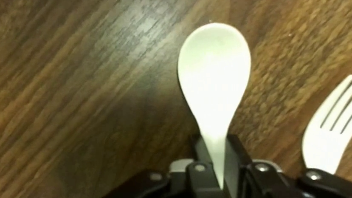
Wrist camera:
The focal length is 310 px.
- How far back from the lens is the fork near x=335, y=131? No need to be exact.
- Somewhere near 18 centimeters.
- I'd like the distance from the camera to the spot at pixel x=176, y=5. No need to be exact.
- Depth: 17 centimeters.
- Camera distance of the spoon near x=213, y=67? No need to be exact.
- I'd estimate 17 centimeters.
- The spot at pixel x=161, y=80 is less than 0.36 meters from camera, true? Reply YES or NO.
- YES
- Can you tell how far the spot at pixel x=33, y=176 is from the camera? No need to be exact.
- That's 17 centimeters.
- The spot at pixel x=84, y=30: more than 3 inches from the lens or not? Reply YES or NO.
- YES
